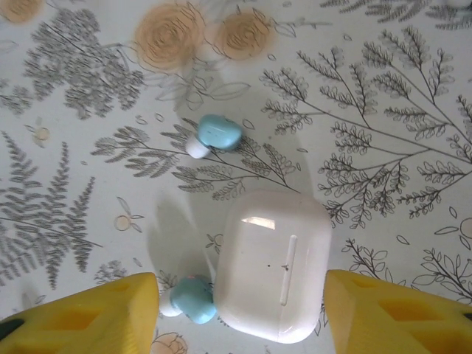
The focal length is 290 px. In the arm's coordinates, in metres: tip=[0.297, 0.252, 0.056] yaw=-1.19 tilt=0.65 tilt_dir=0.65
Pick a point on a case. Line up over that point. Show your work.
Case: pixel (273, 265)
Going straight down, the gripper lands at: (252, 275)
Gap right in the image ≈ 0.008 m
Gap up in the image ≈ 0.004 m
Image right, in the arm's axes = (cos(yaw), sin(yaw)) = (cos(-1.19), sin(-1.19)) = (0.372, -0.928)
Image up, in the arm's axes = (-sin(yaw), cos(yaw)) = (0.928, 0.372)
Move = gap right * image right + gap up * image up = 0.008 * (0.372, -0.928) + 0.004 * (0.928, 0.372) = (0.007, -0.006) m
Goal = tip + move = (0.297, 0.252) + (0.007, -0.006) = (0.304, 0.246) m
Length of the move = sqrt(0.007^2 + (-0.006)^2) = 0.009 m
Lined up already (within 0.02 m)? 0.009 < 0.02, so yes
